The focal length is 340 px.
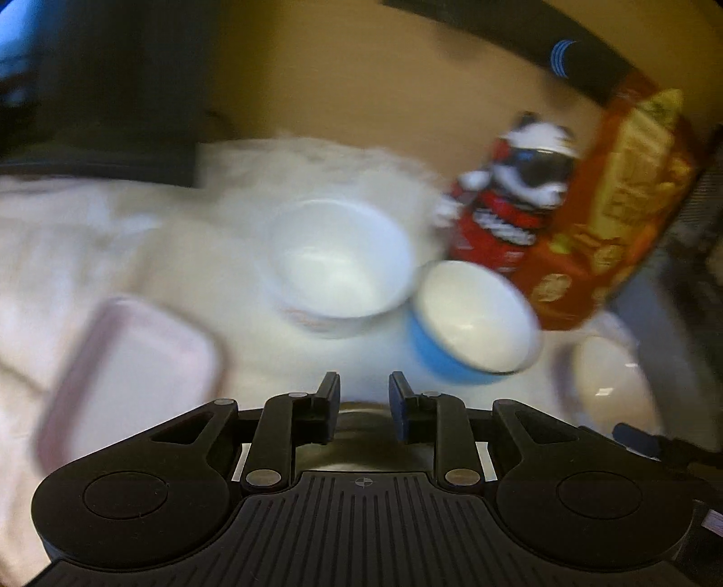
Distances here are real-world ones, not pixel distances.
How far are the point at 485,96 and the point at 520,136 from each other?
4.57 inches

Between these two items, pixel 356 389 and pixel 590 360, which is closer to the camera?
pixel 356 389

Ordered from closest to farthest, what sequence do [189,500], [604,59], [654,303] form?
[189,500], [604,59], [654,303]

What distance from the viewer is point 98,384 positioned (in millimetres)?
212

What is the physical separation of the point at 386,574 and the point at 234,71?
1.578 feet

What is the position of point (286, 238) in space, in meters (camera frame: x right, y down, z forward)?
(-0.091, -0.064, 0.362)

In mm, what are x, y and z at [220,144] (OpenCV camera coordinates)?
(-179, -185, 352)

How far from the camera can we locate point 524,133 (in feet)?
0.953

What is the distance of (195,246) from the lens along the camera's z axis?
0.323 m

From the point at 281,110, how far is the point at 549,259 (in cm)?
39.0

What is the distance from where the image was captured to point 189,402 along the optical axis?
24.9 cm

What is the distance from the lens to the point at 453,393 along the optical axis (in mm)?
335

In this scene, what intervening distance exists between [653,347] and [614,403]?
11.2 centimetres

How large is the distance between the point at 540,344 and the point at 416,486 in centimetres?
42.8

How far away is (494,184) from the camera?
1.120 feet

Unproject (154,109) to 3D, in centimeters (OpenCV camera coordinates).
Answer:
(-21.3, -18.7, 24.8)

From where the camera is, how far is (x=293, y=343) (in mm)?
323

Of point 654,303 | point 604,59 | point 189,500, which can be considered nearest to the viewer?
point 189,500

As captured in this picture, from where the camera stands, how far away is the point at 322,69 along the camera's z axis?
34.6cm

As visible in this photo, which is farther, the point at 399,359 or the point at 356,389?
the point at 399,359

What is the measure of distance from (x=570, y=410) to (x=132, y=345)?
0.489m

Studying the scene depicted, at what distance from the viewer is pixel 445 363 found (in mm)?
293

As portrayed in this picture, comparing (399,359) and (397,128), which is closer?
(399,359)
